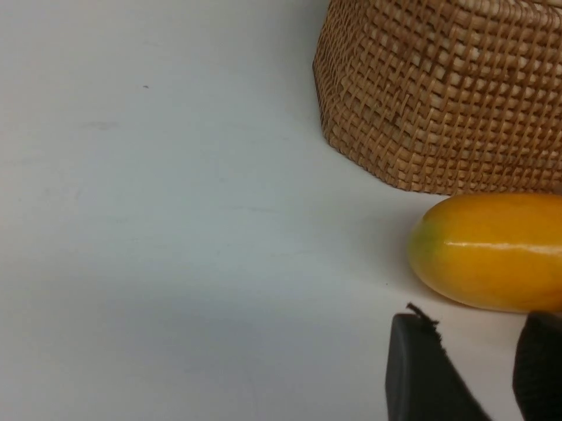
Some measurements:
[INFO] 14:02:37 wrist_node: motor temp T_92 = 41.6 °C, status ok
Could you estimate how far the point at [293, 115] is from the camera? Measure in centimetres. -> 36.2 cm
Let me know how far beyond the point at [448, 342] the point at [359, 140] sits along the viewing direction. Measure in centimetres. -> 7.3 cm
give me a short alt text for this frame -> A yellow-orange fruit lies on a white surface near a woven basket, with a black gripper at the lower right.
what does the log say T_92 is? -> The log gives T_92 as 41.6 °C.
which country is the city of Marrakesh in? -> Marrakesh is in Morocco.
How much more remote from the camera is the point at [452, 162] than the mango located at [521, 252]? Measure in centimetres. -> 8.0 cm
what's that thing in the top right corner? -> a brown woven basket
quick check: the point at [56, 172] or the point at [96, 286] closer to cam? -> The point at [96, 286]
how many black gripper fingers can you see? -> two
